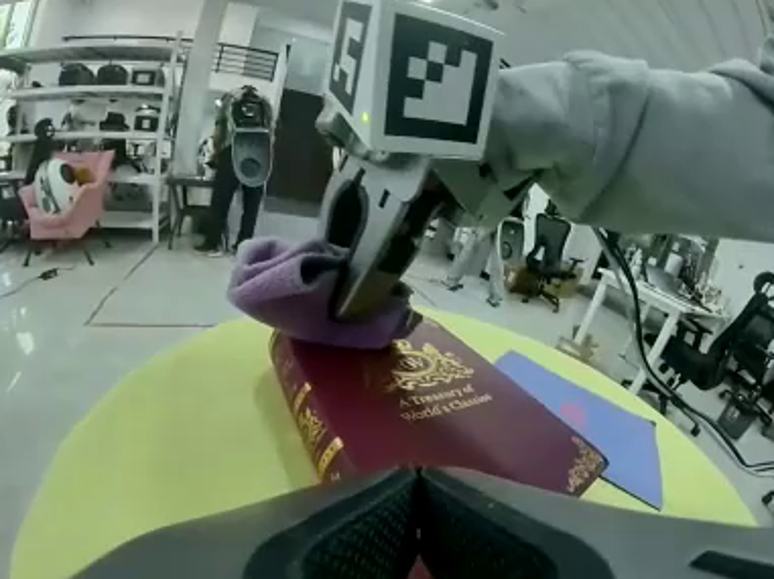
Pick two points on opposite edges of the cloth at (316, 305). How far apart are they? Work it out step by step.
Actual size ≈ 6.2 cm
Edge pixels: (300, 337), (343, 256)
Apparent size = sqrt((343 - 300)^2 + (337 - 256)^2) = 92 px
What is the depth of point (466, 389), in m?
0.223
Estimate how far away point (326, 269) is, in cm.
18.7
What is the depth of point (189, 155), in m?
2.653
